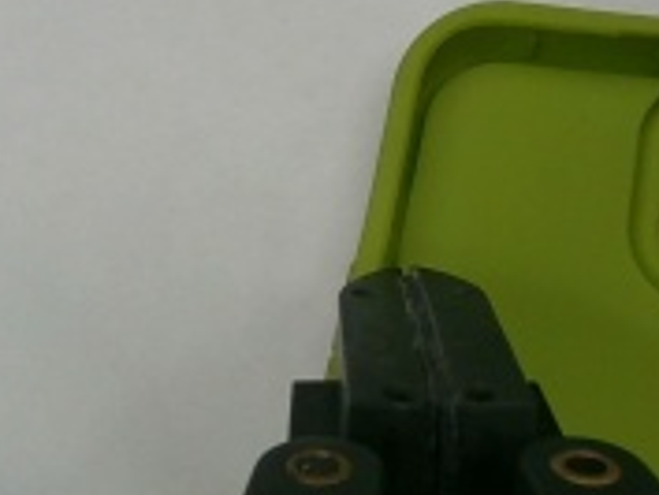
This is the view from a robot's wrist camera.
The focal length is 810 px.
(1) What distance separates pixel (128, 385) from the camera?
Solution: 0.125 m.
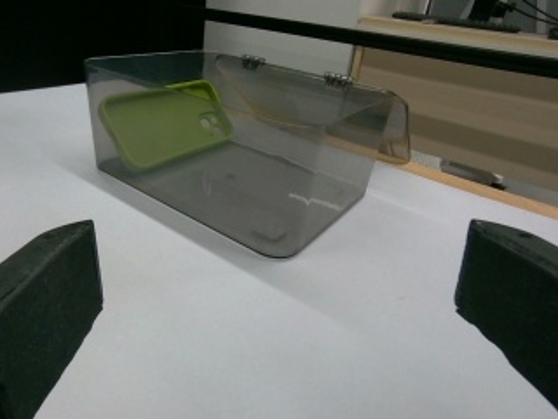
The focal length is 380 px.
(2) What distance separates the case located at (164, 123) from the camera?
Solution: 0.275 m.
